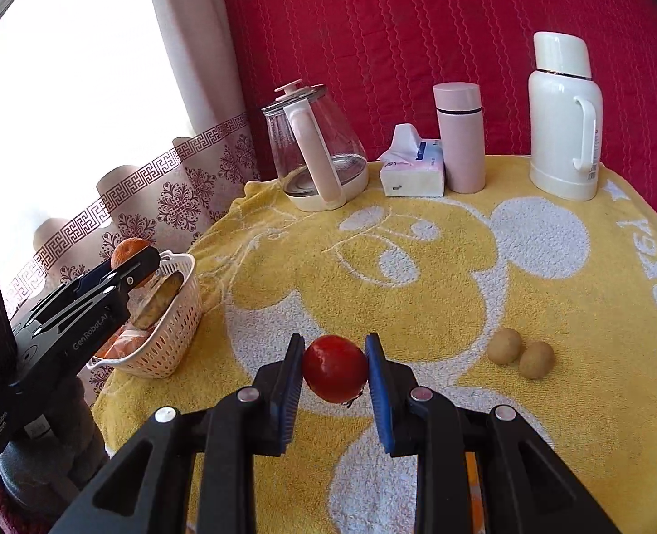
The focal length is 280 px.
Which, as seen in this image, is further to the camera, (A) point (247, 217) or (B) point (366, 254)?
(A) point (247, 217)

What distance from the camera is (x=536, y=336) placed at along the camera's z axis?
0.17m

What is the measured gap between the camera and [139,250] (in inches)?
6.80

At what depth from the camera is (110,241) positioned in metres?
0.44

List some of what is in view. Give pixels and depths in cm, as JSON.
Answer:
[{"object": "table", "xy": [428, 265], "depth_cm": 27.5}, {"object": "red fruit", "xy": [334, 368], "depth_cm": 10.4}, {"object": "yellow towel", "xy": [563, 334], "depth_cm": 16.4}]

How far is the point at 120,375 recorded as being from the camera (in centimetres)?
26.1

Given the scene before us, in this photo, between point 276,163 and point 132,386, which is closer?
point 132,386

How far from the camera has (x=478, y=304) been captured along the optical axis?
0.719 ft

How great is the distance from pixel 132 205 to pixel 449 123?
2.304 ft

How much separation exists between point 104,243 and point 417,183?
0.60 meters

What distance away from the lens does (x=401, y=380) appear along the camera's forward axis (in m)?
0.09

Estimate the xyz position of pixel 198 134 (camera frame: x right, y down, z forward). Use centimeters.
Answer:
(-37.8, -38.3, 68.3)

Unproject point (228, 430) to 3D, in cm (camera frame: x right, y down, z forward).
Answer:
(-2.6, 4.3, 6.1)

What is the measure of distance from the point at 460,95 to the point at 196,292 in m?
0.39

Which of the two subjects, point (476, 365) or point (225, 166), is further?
point (225, 166)

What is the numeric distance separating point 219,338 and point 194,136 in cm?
65.9

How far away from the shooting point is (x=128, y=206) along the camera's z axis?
556 mm

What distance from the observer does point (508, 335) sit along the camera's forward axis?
0.17 m
